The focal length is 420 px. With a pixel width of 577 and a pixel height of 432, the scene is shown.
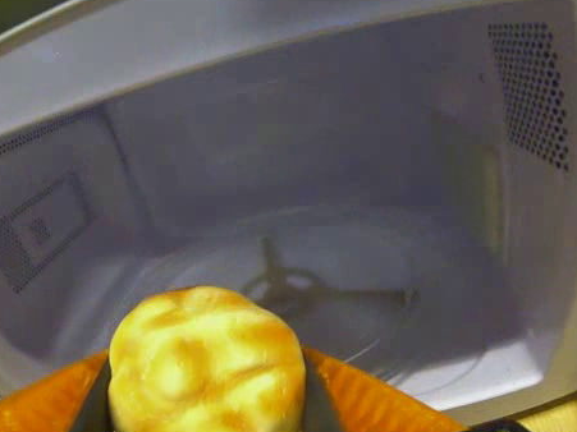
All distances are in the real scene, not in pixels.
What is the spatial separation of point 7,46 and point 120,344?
0.347 feet

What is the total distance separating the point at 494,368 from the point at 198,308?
139 mm

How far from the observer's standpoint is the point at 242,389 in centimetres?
10.4

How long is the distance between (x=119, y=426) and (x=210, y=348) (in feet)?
0.131

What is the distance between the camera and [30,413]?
83 mm

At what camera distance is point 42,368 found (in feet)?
0.624

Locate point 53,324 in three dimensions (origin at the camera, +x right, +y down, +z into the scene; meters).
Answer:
(-0.142, 0.080, 0.223)

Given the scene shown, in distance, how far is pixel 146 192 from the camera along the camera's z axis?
0.377 m

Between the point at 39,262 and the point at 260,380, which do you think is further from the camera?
the point at 39,262

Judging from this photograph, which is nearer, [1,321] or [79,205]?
[1,321]

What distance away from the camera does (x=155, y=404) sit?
3.87 inches

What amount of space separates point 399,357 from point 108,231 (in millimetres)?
256

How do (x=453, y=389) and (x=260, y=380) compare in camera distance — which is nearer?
(x=260, y=380)

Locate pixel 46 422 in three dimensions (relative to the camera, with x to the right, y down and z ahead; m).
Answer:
(-0.057, 0.062, 0.081)

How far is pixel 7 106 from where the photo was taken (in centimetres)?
9.4

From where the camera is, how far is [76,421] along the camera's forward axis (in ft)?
0.277

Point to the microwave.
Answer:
(273,137)

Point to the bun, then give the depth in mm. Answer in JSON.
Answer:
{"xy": [206, 378], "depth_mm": 103}

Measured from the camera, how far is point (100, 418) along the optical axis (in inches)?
3.80
